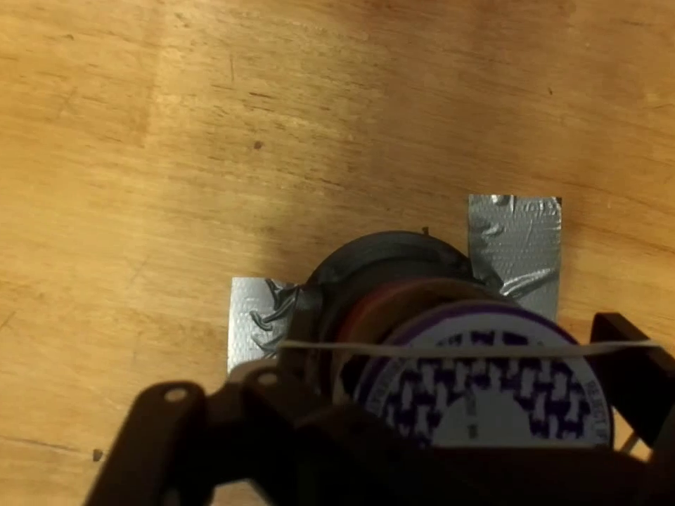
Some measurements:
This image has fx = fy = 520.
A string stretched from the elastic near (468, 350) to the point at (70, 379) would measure 8 inches.
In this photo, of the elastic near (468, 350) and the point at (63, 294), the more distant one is the point at (63, 294).
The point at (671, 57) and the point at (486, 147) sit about 4 inches from each other.
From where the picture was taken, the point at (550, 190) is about 10 inches away.
